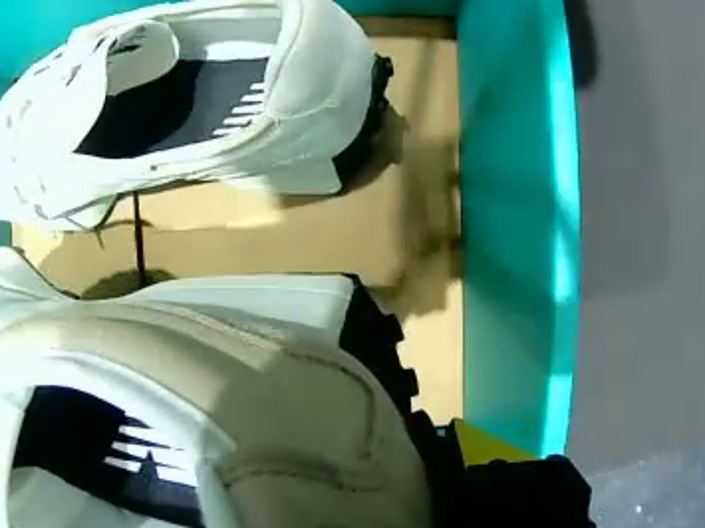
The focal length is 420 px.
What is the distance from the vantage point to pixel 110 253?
0.856ft

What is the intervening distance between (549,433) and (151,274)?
0.25 metres

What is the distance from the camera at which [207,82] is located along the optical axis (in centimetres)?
20.2

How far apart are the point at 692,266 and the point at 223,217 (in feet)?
1.11

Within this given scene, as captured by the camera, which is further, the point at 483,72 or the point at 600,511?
the point at 600,511

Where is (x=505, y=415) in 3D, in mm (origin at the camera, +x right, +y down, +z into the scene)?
(66, 68, 170)

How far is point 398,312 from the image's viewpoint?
25.5cm

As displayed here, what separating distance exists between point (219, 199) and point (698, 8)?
402mm

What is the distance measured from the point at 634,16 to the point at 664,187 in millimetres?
134

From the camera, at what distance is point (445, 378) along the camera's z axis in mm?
259

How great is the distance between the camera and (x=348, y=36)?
5.39 inches

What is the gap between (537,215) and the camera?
129 mm

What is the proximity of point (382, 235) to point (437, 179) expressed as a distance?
4.7 centimetres

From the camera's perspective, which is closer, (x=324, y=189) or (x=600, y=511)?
(x=324, y=189)

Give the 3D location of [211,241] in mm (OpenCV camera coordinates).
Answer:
(-90, -14, 256)

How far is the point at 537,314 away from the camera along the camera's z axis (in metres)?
0.13

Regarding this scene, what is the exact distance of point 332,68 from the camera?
135 millimetres

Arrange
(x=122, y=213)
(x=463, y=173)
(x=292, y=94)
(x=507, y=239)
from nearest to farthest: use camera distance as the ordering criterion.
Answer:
(x=292, y=94) < (x=507, y=239) < (x=463, y=173) < (x=122, y=213)

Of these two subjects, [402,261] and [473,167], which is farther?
[402,261]

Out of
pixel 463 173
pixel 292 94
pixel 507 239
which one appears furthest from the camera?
pixel 463 173

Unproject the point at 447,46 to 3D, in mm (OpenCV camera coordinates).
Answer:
(54, -135, 232)

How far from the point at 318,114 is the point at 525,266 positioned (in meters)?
0.09

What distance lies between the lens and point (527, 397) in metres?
0.14
